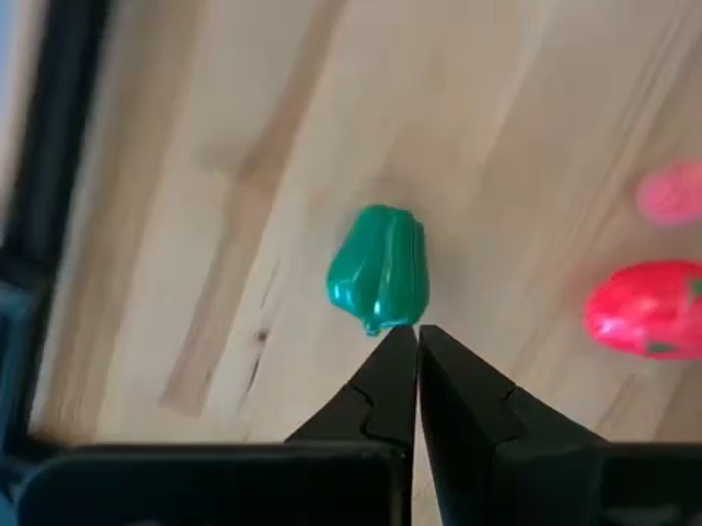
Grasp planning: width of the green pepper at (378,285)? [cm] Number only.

4.5

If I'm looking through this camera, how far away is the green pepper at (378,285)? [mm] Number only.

205

